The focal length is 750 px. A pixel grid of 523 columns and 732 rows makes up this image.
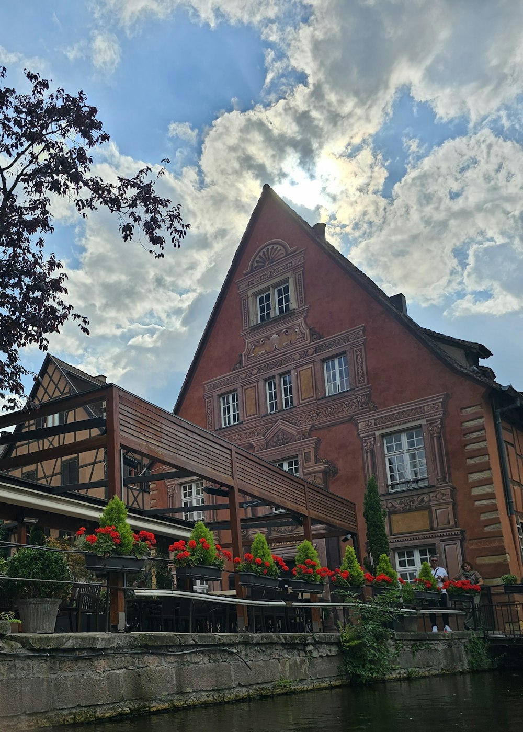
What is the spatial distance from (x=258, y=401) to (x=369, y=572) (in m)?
7.43

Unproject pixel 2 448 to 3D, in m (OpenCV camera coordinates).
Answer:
(-11.17, 3.58, 32.53)

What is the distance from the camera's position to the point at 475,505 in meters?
19.3

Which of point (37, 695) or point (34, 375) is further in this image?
point (34, 375)

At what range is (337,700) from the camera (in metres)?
9.53

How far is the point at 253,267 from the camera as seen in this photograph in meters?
26.8

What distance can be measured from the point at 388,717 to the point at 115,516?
3.73 meters

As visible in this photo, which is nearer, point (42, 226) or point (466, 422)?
point (42, 226)

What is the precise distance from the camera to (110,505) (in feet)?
29.8

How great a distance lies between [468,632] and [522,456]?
24.5 ft

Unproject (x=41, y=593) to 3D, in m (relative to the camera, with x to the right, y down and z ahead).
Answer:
(-2.27, 2.35, 7.77)

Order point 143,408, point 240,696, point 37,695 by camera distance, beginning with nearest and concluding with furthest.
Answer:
1. point 37,695
2. point 240,696
3. point 143,408

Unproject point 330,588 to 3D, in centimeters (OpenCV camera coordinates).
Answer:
(179, 575, 1947)

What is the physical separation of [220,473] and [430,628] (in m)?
8.72

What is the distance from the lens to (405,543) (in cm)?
2005

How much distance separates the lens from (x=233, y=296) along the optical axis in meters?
27.1

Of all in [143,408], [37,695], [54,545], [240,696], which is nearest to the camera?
[37,695]

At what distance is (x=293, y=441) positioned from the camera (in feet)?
77.2

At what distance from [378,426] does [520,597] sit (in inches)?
231

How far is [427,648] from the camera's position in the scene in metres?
13.9

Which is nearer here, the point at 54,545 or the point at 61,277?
the point at 61,277

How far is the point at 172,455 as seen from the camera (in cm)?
1174

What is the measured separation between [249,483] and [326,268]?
12132mm
